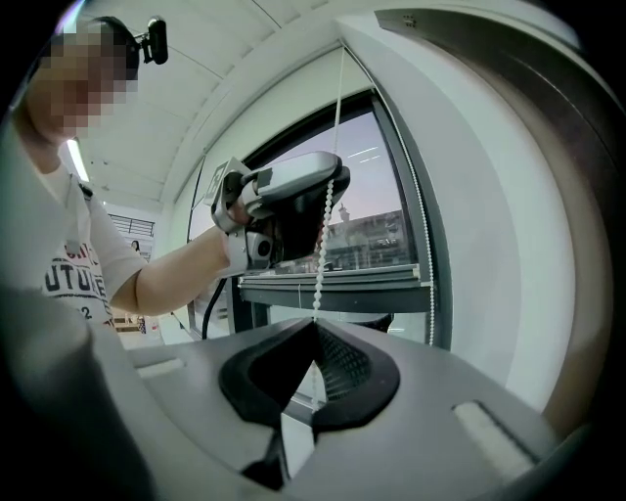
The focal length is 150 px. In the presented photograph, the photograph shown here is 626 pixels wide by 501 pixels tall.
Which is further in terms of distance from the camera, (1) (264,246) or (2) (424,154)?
(2) (424,154)

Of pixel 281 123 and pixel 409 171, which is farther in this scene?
pixel 281 123

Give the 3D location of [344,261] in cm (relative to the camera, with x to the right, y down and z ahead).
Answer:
(9.0, 4.6, 48.1)

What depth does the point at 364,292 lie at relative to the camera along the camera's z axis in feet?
1.361

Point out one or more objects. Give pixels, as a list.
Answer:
- bead chain (322, 263)

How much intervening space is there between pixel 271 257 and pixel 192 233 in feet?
4.876

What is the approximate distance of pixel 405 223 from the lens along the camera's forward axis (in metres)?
0.391

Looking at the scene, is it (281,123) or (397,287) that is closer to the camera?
(397,287)

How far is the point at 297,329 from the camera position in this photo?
88 mm

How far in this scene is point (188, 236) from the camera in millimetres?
1198

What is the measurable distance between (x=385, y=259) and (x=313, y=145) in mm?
572

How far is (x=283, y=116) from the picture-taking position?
626mm

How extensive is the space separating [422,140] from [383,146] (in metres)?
0.147

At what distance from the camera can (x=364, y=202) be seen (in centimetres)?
46.3

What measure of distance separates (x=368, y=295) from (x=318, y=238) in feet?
1.047

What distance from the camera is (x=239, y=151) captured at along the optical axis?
81.8 centimetres

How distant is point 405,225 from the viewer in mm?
392

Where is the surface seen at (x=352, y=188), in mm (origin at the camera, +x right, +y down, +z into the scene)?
(122, -207, 487)
